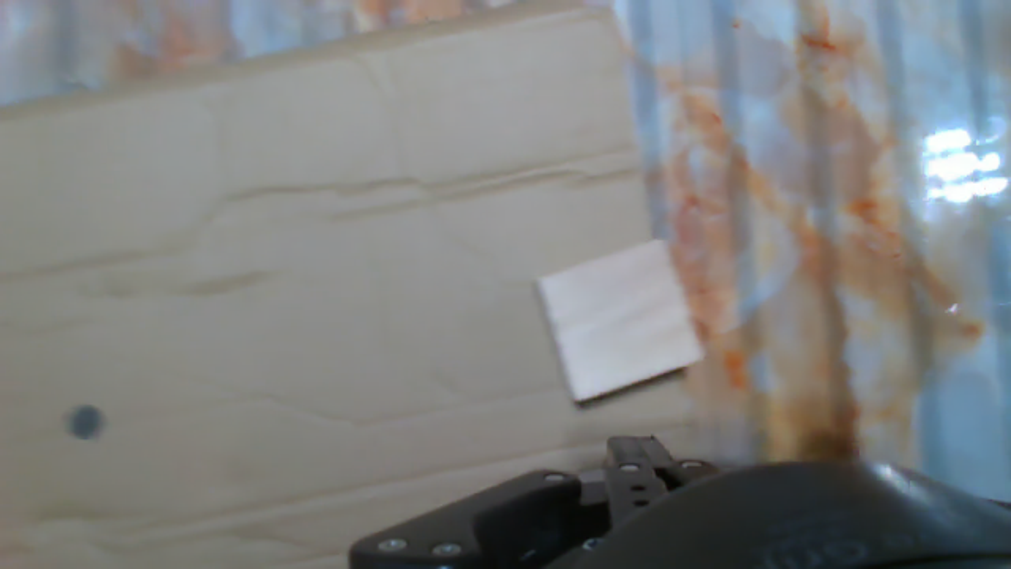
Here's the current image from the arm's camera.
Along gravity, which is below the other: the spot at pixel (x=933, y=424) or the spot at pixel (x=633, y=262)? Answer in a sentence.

The one that's lower is the spot at pixel (x=933, y=424).

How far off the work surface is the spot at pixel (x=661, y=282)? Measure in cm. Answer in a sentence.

Measured up from the work surface, the spot at pixel (x=661, y=282) is at 6.5 centimetres.

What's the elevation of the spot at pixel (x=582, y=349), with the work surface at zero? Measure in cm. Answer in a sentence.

Measured up from the work surface, the spot at pixel (x=582, y=349) is at 6.4 centimetres.

